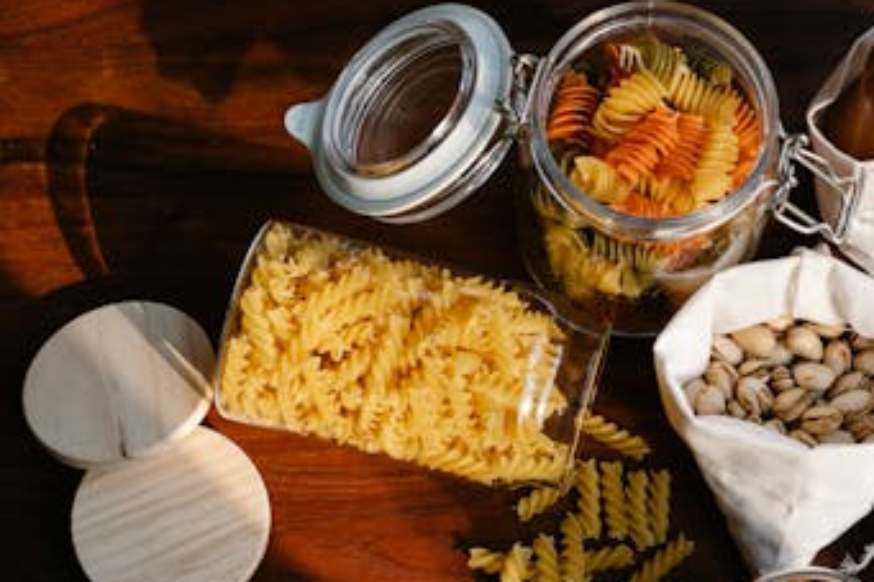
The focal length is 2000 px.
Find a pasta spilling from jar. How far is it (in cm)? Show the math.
Pixel: (395, 360)
Edges: (234, 303), (554, 414)
Apparent span = sqrt((554 - 234)^2 + (414 - 303)^2) = 339 px
Real span ≈ 14.9 cm
Depth = focal length * real span / apparent span = 2000 * 14.9 / 339 = 87.9 cm
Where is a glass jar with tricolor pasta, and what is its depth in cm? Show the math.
Pixel: (588, 144)
Edges: (290, 108), (793, 180)
Apparent span = sqrt((793 - 290)^2 + (180 - 108)^2) = 508 px
Real span ≈ 22.2 cm
Depth = focal length * real span / apparent span = 2000 * 22.2 / 508 = 87.4 cm
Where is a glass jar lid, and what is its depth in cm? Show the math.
Pixel: (413, 116)
Edges: (329, 196), (501, 32)
Apparent span = sqrt((501 - 329)^2 + (196 - 32)^2) = 238 px
Real span ≈ 10.5 cm
Depth = focal length * real span / apparent span = 2000 * 10.5 / 238 = 88.2 cm
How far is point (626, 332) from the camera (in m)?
0.95
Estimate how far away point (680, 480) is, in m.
0.94
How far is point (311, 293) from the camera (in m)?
0.88
